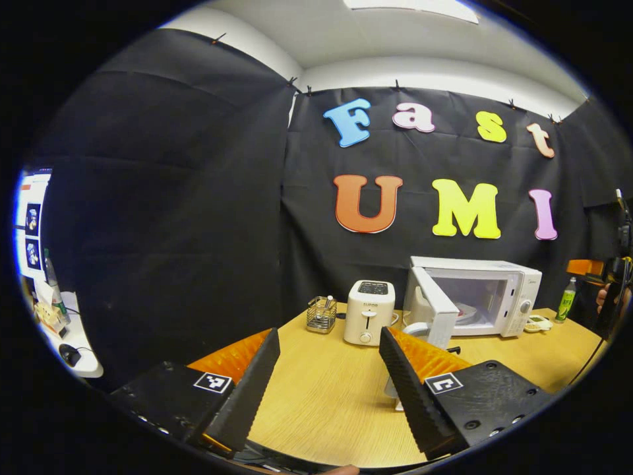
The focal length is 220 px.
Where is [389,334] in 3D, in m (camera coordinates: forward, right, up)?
(0.124, 0.049, -0.076)

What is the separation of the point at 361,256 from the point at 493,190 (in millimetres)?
738

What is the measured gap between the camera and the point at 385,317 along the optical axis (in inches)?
17.96

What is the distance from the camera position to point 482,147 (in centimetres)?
72.3

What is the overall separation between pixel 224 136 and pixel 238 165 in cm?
15.4

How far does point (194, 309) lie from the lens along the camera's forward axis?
650mm

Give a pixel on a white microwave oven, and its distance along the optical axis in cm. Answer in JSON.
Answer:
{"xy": [497, 297], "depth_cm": 42.3}

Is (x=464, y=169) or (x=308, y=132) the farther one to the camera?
(x=308, y=132)

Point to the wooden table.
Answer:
(326, 402)

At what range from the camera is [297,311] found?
97.7 centimetres

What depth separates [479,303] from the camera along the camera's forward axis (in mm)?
523

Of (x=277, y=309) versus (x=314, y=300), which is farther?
(x=277, y=309)

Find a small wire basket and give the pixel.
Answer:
(321,314)

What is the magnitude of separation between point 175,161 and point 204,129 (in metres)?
0.188

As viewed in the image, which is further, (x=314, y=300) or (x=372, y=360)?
(x=314, y=300)

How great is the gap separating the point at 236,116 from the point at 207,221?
523 mm

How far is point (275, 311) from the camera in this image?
947 mm

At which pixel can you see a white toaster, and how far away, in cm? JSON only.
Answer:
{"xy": [368, 311], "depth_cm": 45.7}

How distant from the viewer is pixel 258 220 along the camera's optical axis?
0.876m

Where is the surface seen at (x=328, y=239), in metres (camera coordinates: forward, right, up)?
(0.933, 0.054, -0.008)

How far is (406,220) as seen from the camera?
2.778 feet
